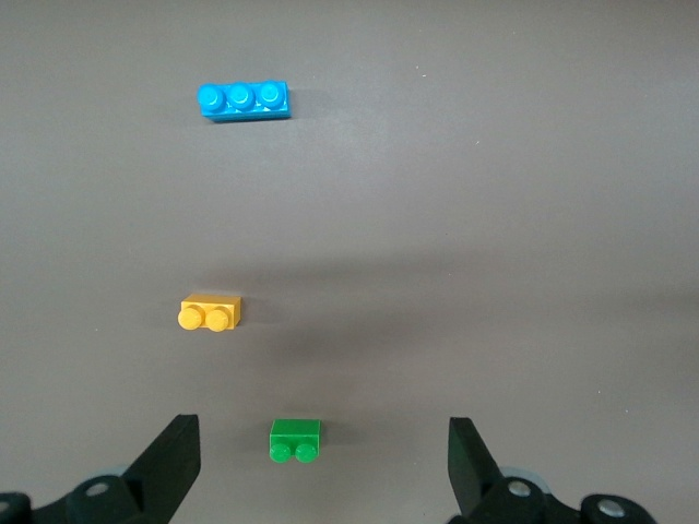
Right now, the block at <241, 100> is 39 centimetres from the gripper tips.
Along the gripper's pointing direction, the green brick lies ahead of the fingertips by 36 centimetres.
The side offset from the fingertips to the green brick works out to 6 centimetres to the left.
